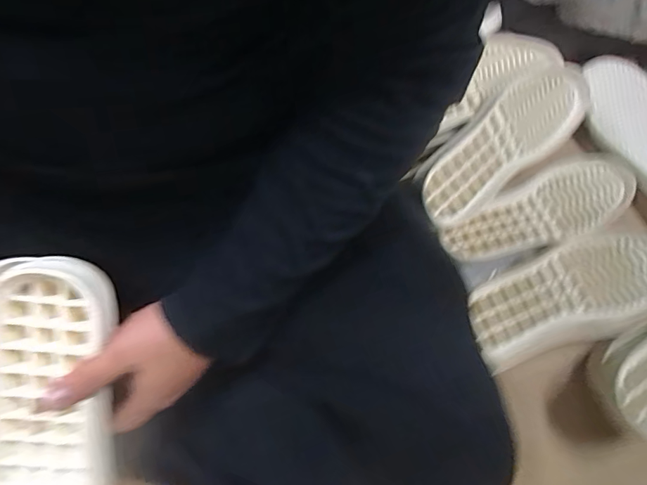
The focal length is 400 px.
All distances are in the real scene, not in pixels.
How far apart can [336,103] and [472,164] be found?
0.790 ft

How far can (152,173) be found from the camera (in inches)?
11.50

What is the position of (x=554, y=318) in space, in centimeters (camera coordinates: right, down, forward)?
(24.3, 8.0, 41.3)

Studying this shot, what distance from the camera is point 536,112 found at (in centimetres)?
48.0

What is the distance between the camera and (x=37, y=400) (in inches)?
11.67

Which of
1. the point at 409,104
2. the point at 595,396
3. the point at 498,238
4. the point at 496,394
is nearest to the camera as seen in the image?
the point at 409,104

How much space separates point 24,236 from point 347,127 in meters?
0.255

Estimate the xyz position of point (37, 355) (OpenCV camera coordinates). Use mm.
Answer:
(-205, 81, 294)

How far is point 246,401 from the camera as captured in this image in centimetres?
31.8

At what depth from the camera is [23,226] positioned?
0.307 m

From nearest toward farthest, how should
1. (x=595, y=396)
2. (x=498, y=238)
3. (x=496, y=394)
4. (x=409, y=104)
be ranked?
(x=409, y=104), (x=496, y=394), (x=595, y=396), (x=498, y=238)

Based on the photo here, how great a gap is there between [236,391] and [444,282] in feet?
0.638

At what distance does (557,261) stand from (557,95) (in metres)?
0.211

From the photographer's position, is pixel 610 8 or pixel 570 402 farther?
pixel 610 8

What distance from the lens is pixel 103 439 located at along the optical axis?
1.026ft

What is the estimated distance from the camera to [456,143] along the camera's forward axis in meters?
0.430

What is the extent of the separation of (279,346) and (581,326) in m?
0.332

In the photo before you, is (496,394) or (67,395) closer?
(67,395)

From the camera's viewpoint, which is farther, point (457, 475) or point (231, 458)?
point (231, 458)

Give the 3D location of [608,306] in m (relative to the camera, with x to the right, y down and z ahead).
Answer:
(0.313, 0.069, 0.428)

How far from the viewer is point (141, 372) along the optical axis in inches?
10.82

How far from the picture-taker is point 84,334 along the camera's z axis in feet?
0.973

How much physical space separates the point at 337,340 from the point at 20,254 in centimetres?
25.0
